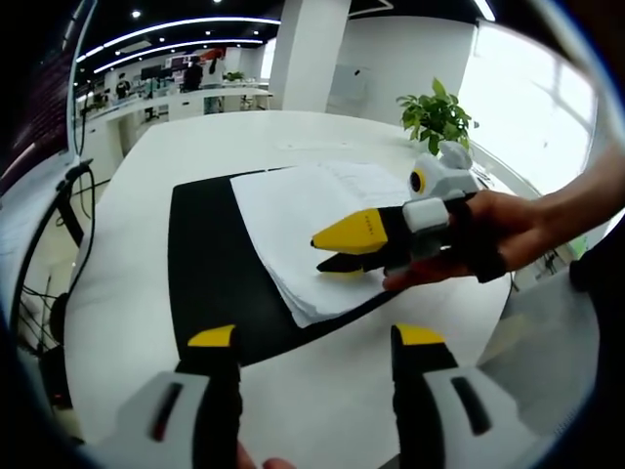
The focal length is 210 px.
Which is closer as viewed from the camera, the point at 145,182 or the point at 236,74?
the point at 145,182

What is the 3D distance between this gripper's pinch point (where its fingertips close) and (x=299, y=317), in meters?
0.074

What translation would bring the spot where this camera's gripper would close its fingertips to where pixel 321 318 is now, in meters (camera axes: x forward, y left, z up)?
(0.071, -0.003, -0.022)

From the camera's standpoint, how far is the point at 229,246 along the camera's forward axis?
23.6 cm

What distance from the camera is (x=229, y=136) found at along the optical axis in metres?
0.537

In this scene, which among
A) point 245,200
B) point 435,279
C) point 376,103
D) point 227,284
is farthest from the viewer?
point 376,103

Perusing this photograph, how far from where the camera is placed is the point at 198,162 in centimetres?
38.7

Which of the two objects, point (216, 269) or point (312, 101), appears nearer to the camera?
point (216, 269)

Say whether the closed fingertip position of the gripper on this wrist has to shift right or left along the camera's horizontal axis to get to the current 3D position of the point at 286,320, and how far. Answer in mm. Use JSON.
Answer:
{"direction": "left", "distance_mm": 31}

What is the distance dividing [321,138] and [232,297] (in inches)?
23.30

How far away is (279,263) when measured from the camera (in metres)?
0.229

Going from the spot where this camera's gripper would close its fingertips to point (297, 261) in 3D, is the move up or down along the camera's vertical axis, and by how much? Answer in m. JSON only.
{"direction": "up", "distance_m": 0.028}

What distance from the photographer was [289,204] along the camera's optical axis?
0.312m

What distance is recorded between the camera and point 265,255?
234mm

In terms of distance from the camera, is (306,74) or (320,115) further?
(306,74)

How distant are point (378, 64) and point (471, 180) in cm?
331.2

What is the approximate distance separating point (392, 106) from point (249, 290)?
10.169 ft

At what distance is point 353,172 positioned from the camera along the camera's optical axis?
433 mm

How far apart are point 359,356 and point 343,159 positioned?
46.5cm

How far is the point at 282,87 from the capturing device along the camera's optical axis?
225.6 cm

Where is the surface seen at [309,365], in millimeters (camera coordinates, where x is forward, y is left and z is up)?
(155, 5, -115)

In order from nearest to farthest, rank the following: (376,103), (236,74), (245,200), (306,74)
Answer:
1. (245,200)
2. (306,74)
3. (376,103)
4. (236,74)

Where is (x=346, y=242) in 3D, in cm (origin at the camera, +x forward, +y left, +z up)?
(14.3, -2.2, -0.6)

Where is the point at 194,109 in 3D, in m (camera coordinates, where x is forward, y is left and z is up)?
(1.590, 1.257, 1.304)

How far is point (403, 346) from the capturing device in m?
0.082

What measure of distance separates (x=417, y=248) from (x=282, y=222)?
0.603ft

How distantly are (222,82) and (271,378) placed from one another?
4846 millimetres
